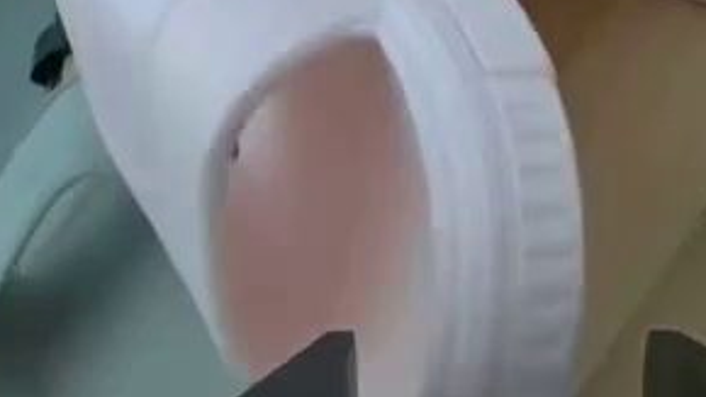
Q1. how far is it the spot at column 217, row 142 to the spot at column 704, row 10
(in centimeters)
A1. 10.4 cm.

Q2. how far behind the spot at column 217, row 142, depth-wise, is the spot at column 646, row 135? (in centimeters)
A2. 4.2 cm.

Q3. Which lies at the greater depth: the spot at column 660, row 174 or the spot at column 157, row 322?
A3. The spot at column 157, row 322.

